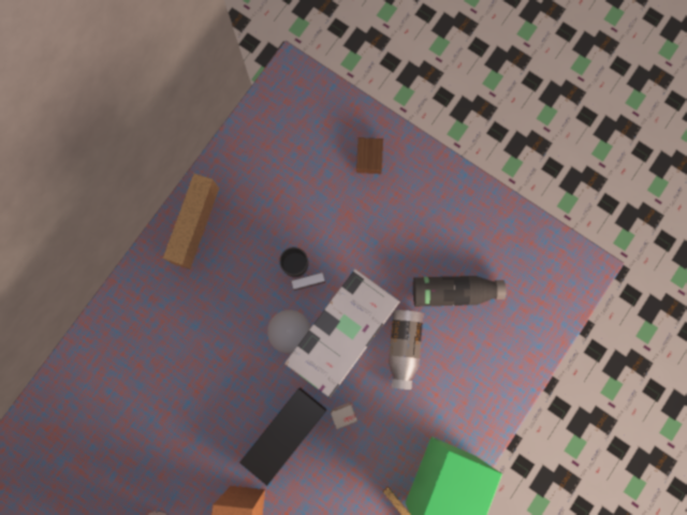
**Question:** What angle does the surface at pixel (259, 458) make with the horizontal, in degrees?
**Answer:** approx. 0 degrees

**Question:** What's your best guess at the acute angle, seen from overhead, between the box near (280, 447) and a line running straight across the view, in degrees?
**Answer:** approx. 51 degrees

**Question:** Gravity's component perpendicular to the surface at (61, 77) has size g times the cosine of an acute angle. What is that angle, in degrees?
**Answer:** approx. 90 degrees

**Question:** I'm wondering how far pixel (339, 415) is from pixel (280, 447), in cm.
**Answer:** approx. 10.0 cm

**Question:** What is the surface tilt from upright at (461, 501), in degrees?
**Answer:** approx. 90 degrees

